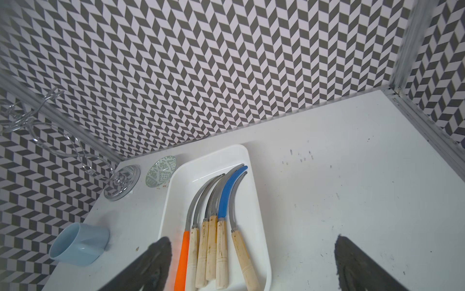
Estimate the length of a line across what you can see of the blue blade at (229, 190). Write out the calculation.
Actual span ≈ 14.3 cm
Opposite edges: (217, 216), (240, 168)
Span in the image = √((240 − 217)² + (216 − 168)²) = 53 px
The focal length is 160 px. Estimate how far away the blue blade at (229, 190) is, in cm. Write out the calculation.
Depth = focal length × actual span / span in the image = 160 × 14.3 / 53 = 43.2 cm
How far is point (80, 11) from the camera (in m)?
0.400
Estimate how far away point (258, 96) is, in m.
0.572
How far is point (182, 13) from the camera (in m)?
0.402
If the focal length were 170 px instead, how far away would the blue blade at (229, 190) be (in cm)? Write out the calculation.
Depth = focal length × actual span / span in the image = 170 × 14.3 / 53 = 45.9 cm
